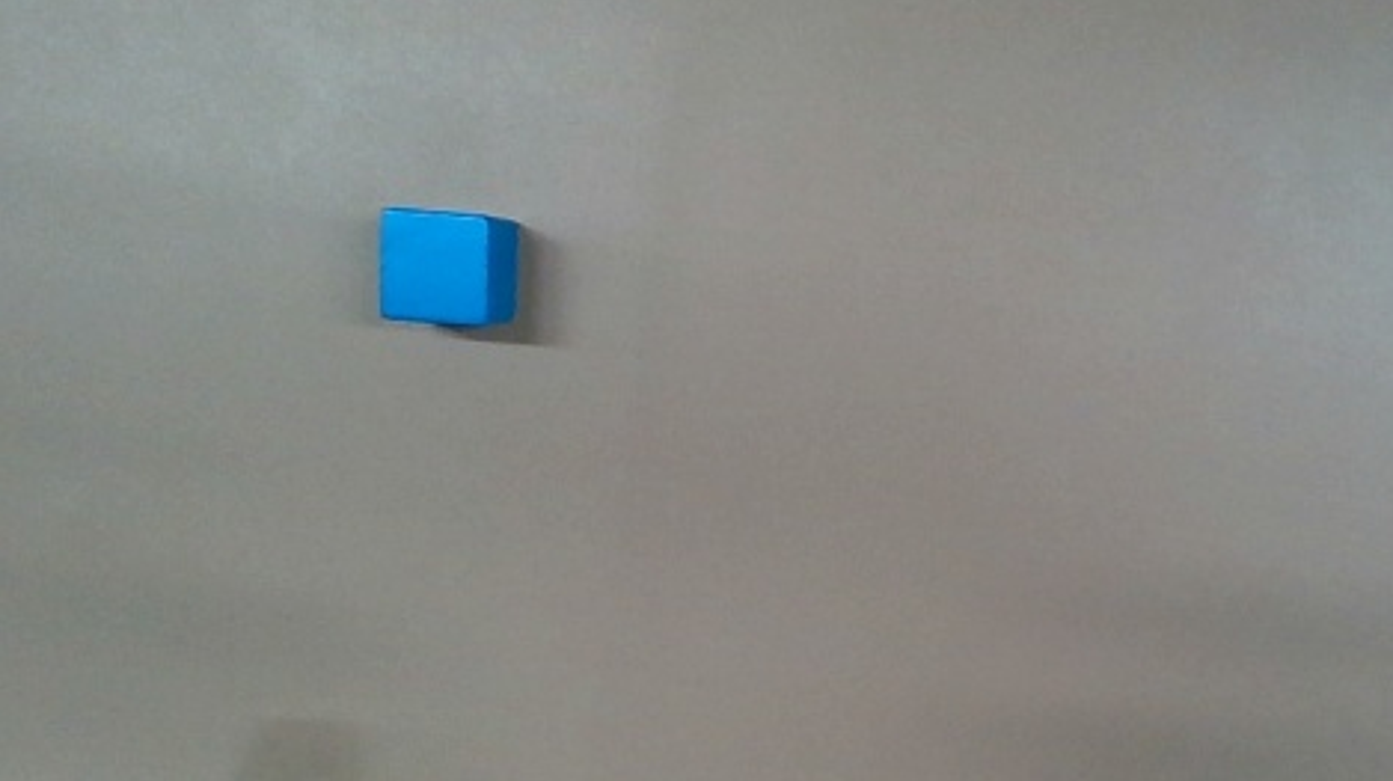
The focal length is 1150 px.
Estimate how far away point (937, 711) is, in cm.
60.4
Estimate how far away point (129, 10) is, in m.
0.532
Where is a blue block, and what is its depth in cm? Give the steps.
Position in the image: (447, 265)
Edges: (382, 265), (516, 271)
Size in the image = √((516 - 382)² + (271 - 265)²) = 134 px
Actual size ≈ 5.8 cm
Depth = focal length × actual size / size in the image = 1150 × 5.8 / 134 = 49.8 cm
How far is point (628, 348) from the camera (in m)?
0.566
